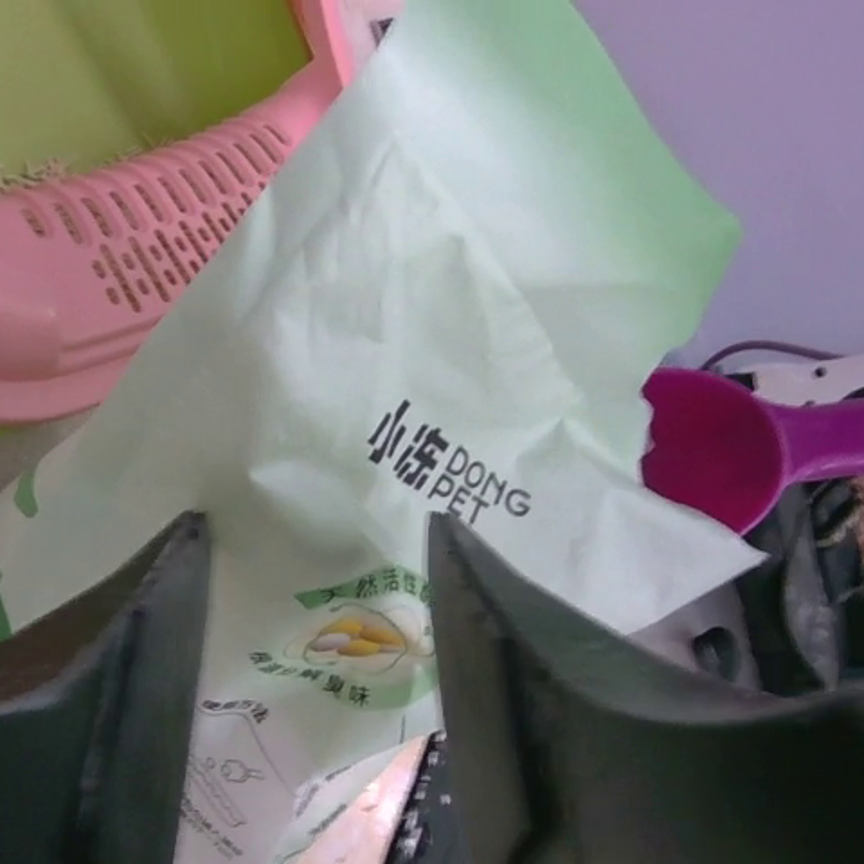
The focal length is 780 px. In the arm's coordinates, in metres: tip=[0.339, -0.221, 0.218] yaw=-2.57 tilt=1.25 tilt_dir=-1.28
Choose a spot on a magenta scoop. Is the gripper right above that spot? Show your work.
Magenta scoop: at (737, 445)
Going straight down, the gripper lands at: (319, 533)
Offset right in the picture: about 0.151 m
Offset up in the picture: about 0.039 m
Picture right, in the arm's axes = (cos(yaw), sin(yaw)) = (cos(-2.57), sin(-2.57)) = (-0.841, -0.541)
Picture up, in the arm's axes = (-sin(yaw), cos(yaw)) = (0.541, -0.841)
Move = offset right * picture right + offset up * picture up = 0.151 * (-0.841, -0.541) + 0.039 * (0.541, -0.841) = (-0.106, -0.114) m
New position = tip + move = (0.339, -0.221) + (-0.106, -0.114) = (0.233, -0.335) m
Distance to move = sqrt((-0.106)^2 + (-0.114)^2) = 0.156 m
Lined up (within 0.02 m)? 0.156 >= 0.02, so no
